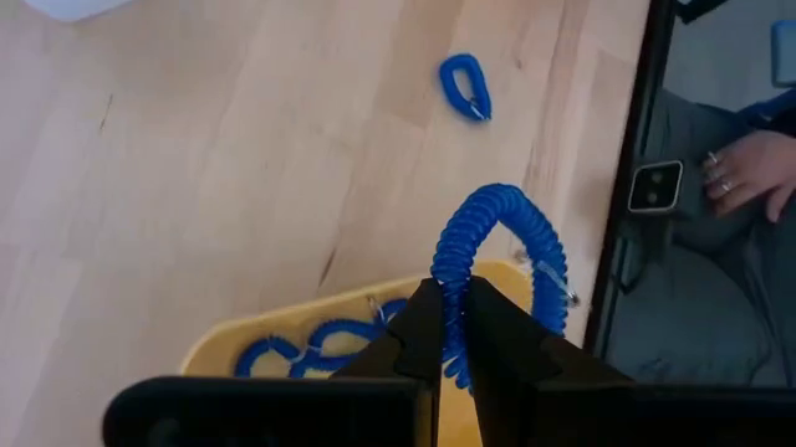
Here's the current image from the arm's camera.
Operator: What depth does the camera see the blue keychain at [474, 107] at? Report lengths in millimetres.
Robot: Close to 323 millimetres.
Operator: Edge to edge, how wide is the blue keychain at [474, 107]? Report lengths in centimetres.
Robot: I'd say 3.5 centimetres.
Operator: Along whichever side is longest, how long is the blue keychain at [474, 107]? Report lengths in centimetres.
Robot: close to 5.4 centimetres
